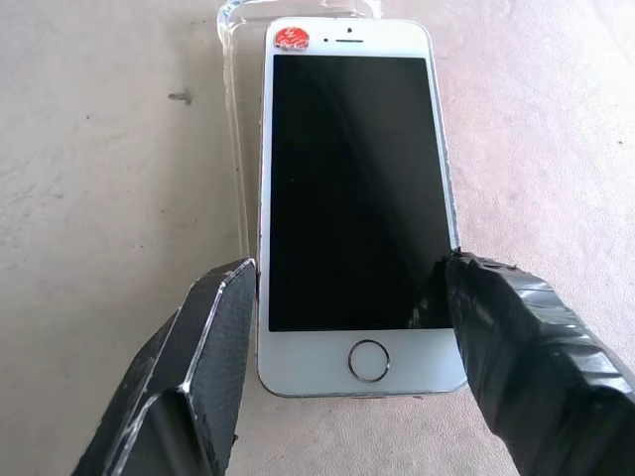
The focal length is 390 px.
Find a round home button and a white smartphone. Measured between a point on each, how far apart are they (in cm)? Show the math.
Round home button: pixel (369, 359), depth ~ 9.6 cm
White smartphone: pixel (358, 222), depth ~ 10.8 cm
Difference in the image plane ~ 3.4 cm
Depth difference = 10.8 - 9.6 = 1.2 cm
Distance = sqrt(difference in the image plane**2 + depth difference**2) = sqrt(3.4**2 + 1.2**2) = 3.6 cm
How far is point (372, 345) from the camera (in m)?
0.097
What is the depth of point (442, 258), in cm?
10.6
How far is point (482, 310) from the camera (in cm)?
8.2
